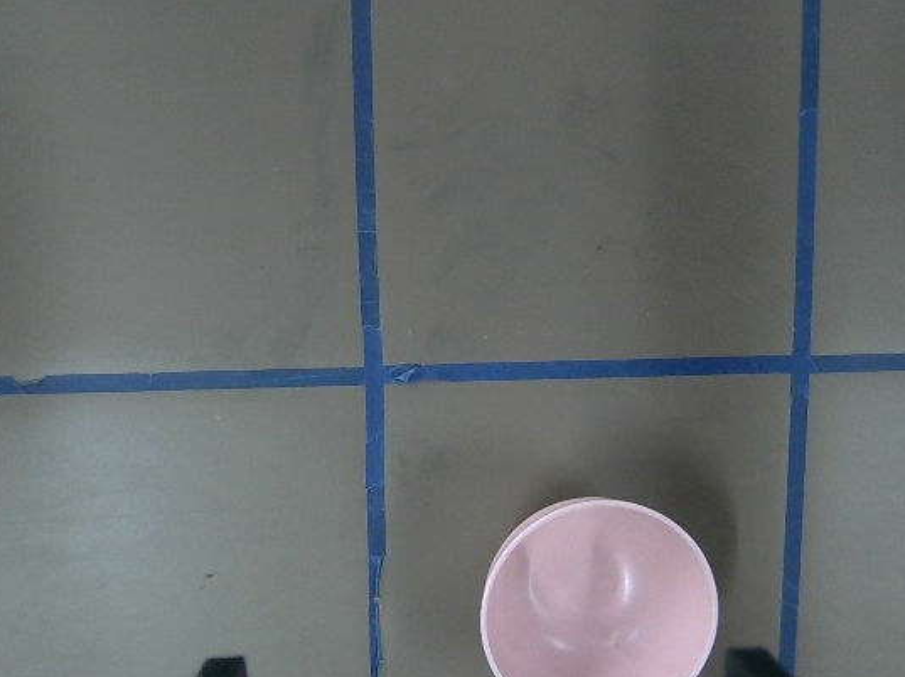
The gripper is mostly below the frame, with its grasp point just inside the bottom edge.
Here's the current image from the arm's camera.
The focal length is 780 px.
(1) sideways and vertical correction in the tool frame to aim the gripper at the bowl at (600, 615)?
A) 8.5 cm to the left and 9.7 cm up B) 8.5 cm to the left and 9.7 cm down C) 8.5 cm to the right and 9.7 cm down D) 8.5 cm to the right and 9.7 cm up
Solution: C)
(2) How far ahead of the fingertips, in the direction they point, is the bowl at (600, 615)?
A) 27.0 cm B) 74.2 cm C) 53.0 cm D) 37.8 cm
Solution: A)
